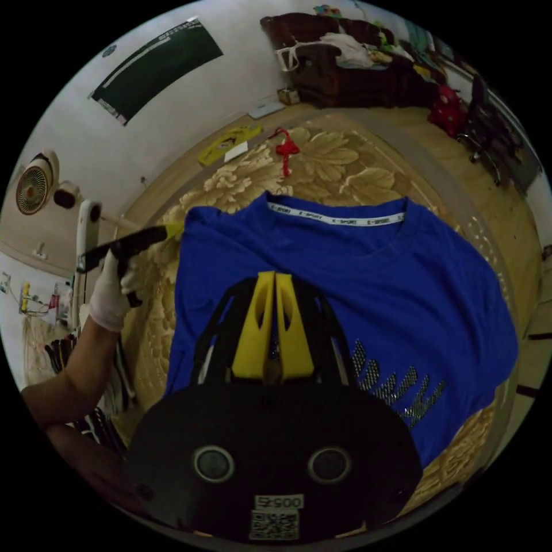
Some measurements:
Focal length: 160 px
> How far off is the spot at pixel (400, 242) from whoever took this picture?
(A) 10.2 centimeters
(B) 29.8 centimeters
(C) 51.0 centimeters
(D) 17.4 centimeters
D
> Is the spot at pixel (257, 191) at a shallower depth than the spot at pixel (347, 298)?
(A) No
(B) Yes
A
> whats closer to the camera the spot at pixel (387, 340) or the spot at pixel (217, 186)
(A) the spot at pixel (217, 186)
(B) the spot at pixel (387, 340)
B
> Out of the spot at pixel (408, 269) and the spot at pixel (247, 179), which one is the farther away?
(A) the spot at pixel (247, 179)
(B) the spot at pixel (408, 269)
A
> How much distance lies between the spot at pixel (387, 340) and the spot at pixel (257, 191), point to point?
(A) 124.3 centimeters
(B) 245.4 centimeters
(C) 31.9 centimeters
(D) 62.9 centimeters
C
